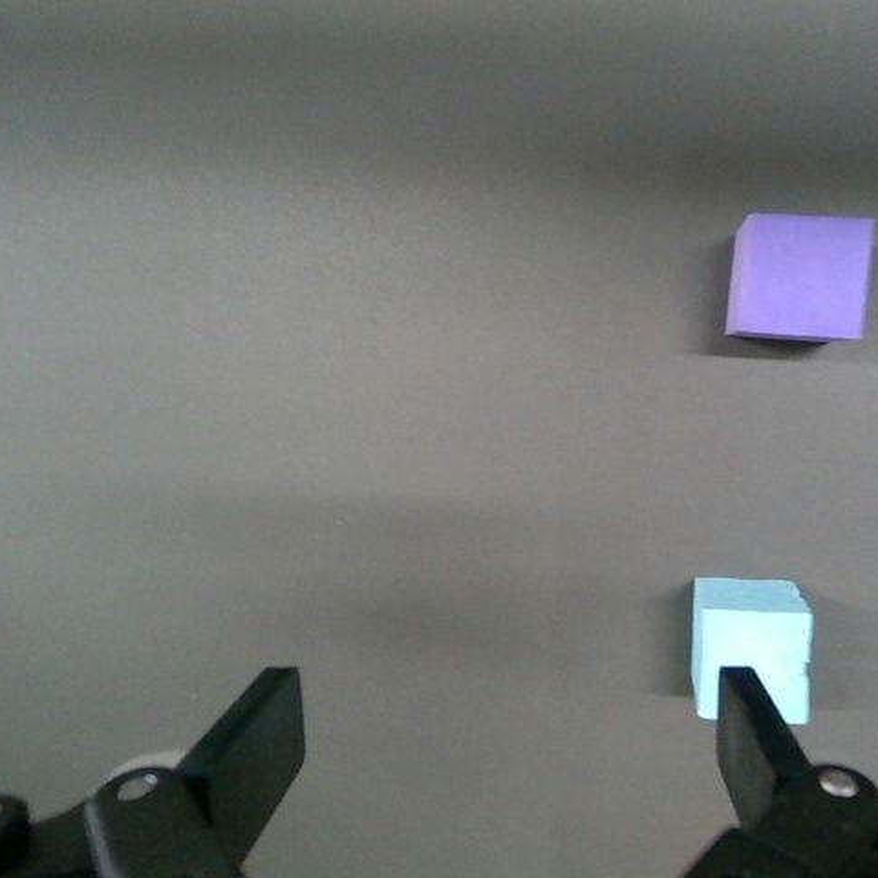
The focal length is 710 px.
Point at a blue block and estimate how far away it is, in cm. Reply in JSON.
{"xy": [750, 622], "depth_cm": 37.1}
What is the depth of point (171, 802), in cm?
10.6
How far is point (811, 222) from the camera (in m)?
0.36
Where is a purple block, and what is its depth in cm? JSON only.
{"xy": [800, 266], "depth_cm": 36.0}
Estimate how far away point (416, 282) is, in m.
0.45
